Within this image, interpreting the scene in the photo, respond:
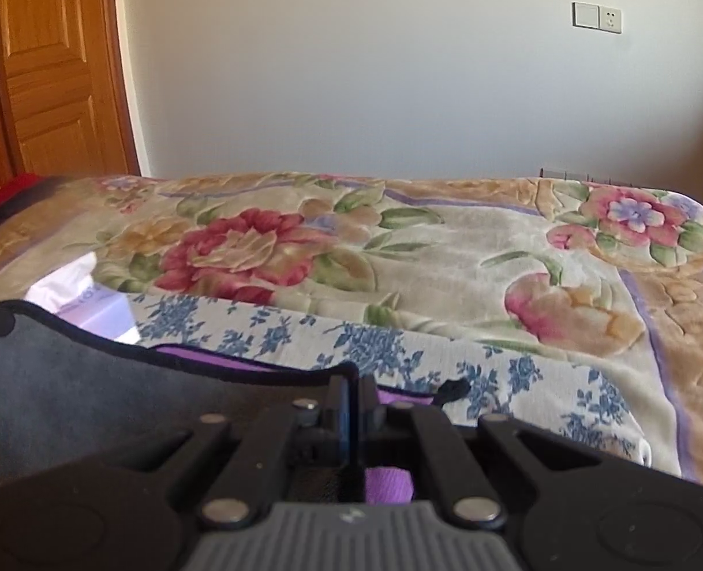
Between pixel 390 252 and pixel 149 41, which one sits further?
pixel 149 41

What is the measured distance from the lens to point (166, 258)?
0.618m

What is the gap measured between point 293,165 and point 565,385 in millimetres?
1493

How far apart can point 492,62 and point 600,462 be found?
56.67 inches

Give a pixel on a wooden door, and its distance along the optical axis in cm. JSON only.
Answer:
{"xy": [57, 44], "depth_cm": 120.5}

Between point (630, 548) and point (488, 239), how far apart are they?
1.860 ft

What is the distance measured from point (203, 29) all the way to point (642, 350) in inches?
69.86

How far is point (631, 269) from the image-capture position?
1.619ft

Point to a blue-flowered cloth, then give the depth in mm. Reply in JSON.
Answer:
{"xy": [291, 333], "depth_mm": 399}

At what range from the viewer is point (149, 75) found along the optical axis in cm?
160.3

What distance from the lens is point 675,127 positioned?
3.527 feet

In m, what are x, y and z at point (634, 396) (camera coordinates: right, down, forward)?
(0.243, 0.095, 0.300)

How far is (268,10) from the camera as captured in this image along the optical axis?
1328mm

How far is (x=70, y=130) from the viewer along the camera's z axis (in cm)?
139.7

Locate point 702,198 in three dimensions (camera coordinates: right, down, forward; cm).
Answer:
(128.2, -31.7, 114.5)

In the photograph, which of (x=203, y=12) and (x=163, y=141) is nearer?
(x=203, y=12)

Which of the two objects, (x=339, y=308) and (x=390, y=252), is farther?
(x=390, y=252)

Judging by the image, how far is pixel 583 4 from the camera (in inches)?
39.27

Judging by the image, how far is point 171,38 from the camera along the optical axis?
148.2 centimetres
